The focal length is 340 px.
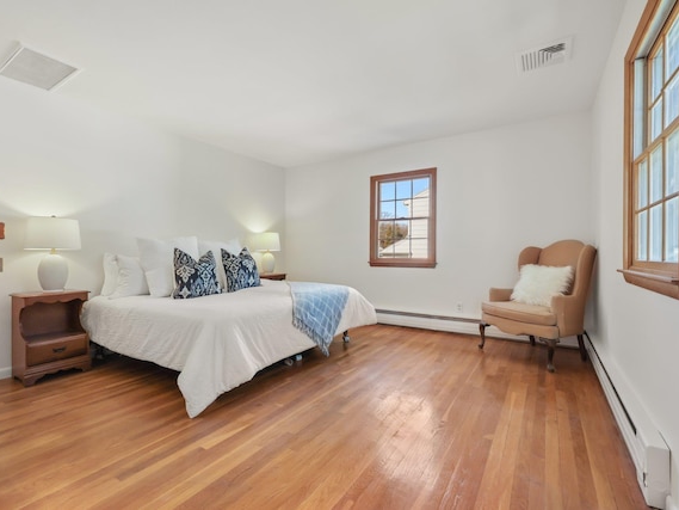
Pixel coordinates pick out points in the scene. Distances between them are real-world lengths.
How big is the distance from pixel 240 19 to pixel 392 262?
330cm

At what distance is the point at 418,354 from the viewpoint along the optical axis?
3363 mm

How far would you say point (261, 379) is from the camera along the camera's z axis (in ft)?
8.76

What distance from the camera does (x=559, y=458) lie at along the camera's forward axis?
1.66 metres

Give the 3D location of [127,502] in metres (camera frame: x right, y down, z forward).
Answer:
(-0.83, 0.97, 1.31)

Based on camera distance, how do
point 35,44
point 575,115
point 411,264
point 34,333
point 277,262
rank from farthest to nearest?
1. point 277,262
2. point 411,264
3. point 575,115
4. point 34,333
5. point 35,44

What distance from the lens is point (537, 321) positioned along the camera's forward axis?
2.94 m

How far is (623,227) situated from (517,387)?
1.28 meters

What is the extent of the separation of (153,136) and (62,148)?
91 centimetres

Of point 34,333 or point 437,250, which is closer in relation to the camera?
point 34,333

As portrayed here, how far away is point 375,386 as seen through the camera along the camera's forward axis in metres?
2.54

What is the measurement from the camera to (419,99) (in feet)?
10.4

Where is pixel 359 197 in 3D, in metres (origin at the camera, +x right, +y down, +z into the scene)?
(0.29, -0.83, 4.95)

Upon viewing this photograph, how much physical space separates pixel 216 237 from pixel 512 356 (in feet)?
12.0

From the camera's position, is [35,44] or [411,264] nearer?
[35,44]

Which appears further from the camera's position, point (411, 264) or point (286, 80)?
point (411, 264)

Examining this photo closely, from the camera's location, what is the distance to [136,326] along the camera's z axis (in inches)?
101

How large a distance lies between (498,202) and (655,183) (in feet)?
7.51

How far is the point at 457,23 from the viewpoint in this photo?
6.95 ft

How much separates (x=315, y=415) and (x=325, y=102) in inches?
104

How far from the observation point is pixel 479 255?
4072 mm

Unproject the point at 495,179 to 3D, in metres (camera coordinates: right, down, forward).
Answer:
(1.79, -0.86, 3.98)

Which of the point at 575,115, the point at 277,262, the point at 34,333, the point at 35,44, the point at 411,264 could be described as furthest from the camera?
the point at 277,262
